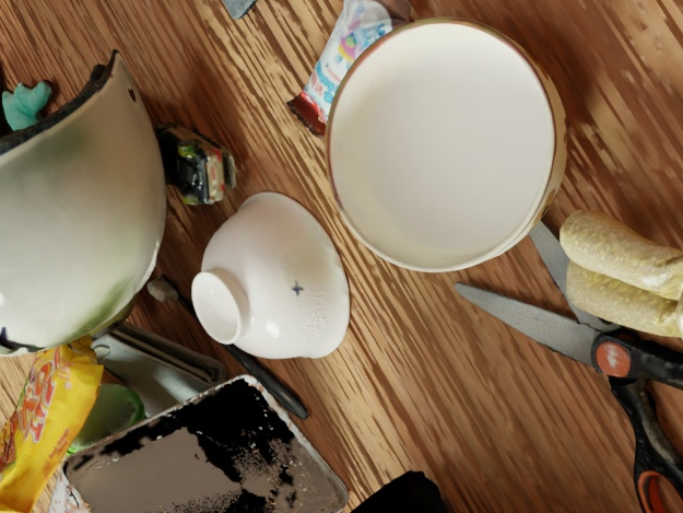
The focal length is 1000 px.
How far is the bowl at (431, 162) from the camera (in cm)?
47.0
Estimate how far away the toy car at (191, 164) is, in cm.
68.6
